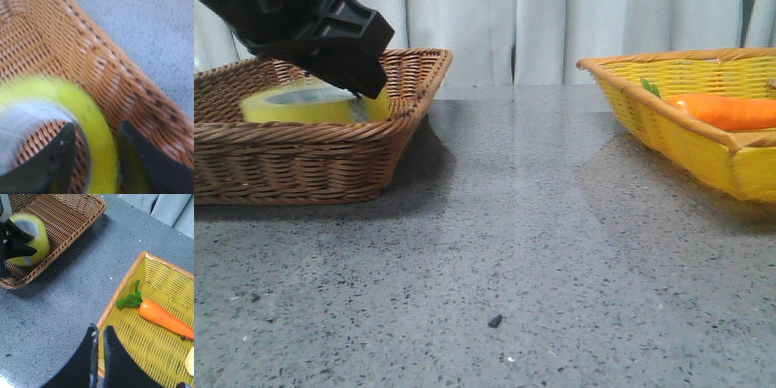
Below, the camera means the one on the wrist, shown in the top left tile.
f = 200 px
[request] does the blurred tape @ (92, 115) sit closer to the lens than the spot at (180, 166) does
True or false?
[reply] false
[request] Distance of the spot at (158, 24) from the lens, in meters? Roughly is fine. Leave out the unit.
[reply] 0.24
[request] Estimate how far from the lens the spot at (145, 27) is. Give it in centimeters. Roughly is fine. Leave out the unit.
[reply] 24
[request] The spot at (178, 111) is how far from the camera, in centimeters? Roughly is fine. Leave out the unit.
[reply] 13
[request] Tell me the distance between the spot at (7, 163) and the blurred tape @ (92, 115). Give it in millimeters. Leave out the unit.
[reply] 88
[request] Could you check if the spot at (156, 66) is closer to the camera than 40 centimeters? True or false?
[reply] true
